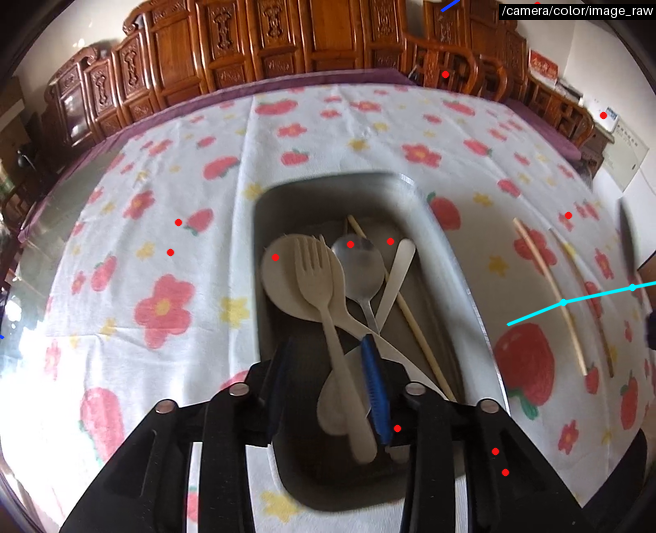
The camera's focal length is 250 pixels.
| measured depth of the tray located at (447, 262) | 14.8 cm |
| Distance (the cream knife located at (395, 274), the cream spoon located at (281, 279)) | 8.4 cm |
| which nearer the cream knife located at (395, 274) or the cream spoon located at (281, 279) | The cream spoon |
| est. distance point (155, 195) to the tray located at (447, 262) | 34.3 cm |
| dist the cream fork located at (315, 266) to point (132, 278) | 19.6 cm |
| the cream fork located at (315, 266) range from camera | 16.7 cm |
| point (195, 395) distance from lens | 15.2 cm |
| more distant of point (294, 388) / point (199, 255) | Point (199, 255) |
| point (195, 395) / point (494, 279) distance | 26.4 cm |
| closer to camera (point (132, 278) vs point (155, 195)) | Point (132, 278) |
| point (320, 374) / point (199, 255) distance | 15.2 cm |
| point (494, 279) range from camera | 19.2 cm |
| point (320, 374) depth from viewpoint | 16.0 cm |
